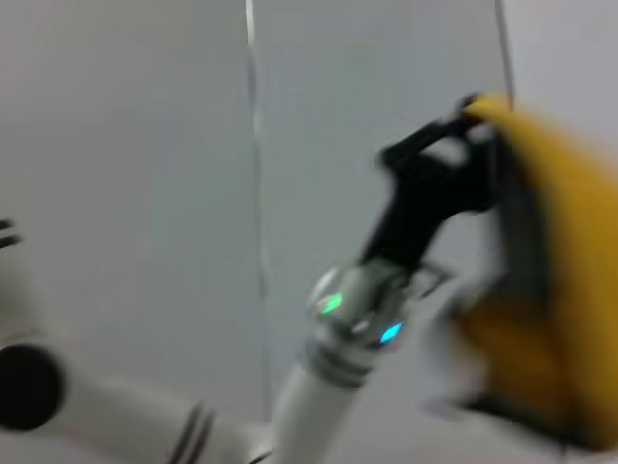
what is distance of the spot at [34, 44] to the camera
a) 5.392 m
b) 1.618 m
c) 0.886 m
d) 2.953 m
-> c) 0.886 m
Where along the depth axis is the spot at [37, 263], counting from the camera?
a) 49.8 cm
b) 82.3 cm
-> b) 82.3 cm
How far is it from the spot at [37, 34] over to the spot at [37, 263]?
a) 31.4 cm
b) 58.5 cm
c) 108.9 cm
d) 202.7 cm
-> a) 31.4 cm
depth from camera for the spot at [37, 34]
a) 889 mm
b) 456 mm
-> a) 889 mm
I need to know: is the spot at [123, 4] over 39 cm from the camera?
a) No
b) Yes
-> b) Yes
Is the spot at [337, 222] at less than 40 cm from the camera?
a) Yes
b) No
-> b) No
